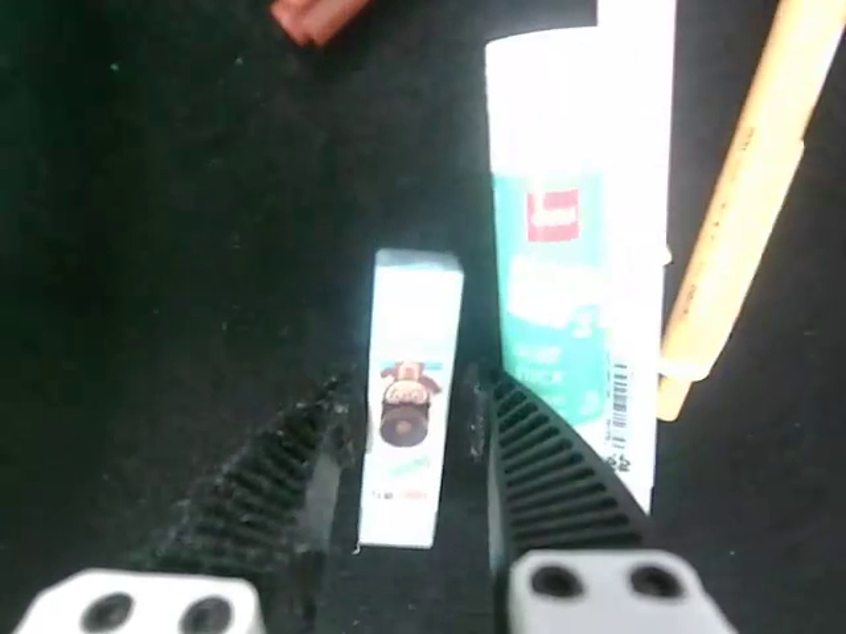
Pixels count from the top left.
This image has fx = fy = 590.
Question: Planning a pinch grasp on the small white eraser seen at (413, 324): how wide is it?
Answer: 1.6 centimetres

Question: Along whichever side is longest, how long is the small white eraser seen at (413, 324)?
Answer: 6.5 centimetres

Question: What distance separates the small white eraser seen at (413, 324) from the camera?
Answer: 11.2 centimetres

